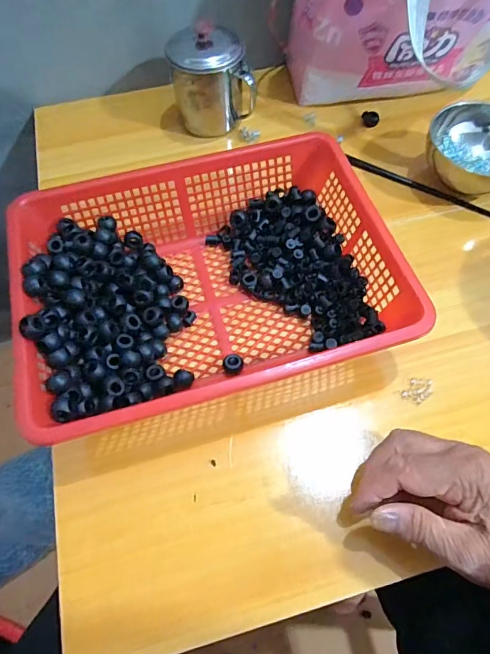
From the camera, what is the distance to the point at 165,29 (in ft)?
1.697

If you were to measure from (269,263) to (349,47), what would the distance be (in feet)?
0.859

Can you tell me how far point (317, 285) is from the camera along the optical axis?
1.258 ft

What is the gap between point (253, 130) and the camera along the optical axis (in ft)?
1.705

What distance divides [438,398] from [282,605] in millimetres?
198

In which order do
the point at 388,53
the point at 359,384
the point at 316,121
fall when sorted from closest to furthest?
the point at 359,384 < the point at 388,53 < the point at 316,121

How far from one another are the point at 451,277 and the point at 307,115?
10.35 inches

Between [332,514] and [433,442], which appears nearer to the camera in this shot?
[433,442]

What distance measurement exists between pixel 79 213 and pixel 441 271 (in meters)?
0.353

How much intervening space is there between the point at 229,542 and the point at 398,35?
19.83 inches

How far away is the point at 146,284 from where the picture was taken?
1.242 ft

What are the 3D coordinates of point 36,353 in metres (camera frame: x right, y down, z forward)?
(-0.153, 0.019, 0.313)

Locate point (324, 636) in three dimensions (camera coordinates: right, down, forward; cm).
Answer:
(12.8, 50.1, 69.1)

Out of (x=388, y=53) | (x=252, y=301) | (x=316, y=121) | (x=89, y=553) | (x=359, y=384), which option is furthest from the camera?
(x=316, y=121)

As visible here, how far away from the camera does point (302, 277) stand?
388 millimetres

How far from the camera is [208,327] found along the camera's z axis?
392mm

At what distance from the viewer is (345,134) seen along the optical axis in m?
0.512

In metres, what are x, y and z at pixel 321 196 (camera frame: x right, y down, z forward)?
(0.074, -0.125, 0.411)

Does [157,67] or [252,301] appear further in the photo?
[157,67]

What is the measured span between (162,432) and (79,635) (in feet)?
0.464

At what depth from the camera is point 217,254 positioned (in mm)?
429

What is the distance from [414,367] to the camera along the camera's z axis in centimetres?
37.1
